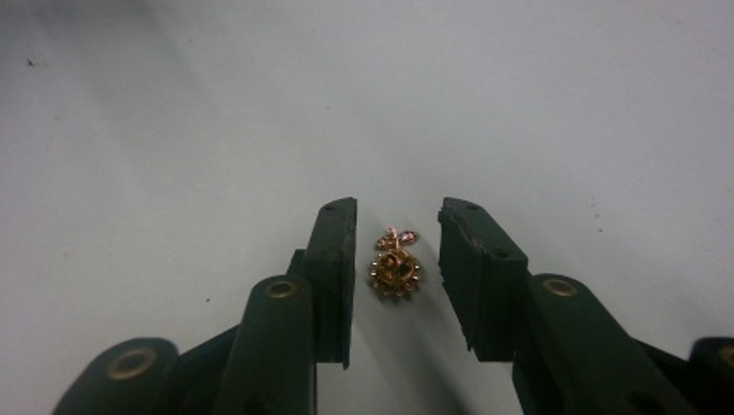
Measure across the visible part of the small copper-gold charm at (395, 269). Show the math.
Actual size: about 1.9 cm
Endpoints: (392, 293), (400, 232)
Size in the image = sqrt((400 - 392)^2 + (293 - 232)^2) = 62 px
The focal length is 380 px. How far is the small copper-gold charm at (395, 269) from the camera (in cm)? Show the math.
Distance from the camera = focal length * actual size / size in the image = 380 * 1.9 / 62 = 11.6 cm
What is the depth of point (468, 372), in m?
0.099
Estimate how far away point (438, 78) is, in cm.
14.5
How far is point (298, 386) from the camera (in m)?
0.047
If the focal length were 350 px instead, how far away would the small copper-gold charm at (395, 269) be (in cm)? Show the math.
Distance from the camera = focal length * actual size / size in the image = 350 * 1.9 / 62 = 10.7 cm
